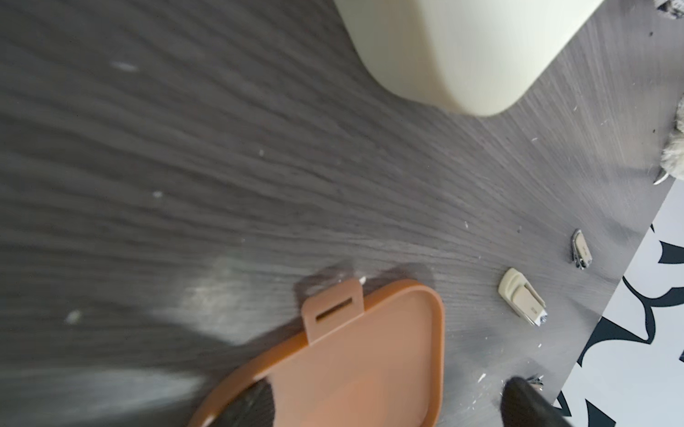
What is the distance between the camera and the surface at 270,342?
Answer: Approximately 97 millimetres.
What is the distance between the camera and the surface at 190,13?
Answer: Approximately 60 millimetres.
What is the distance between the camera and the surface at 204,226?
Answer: Approximately 74 millimetres.
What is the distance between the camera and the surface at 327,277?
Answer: Approximately 101 millimetres.
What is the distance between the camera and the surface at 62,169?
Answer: Approximately 59 millimetres.
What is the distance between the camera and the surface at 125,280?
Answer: Approximately 70 millimetres.
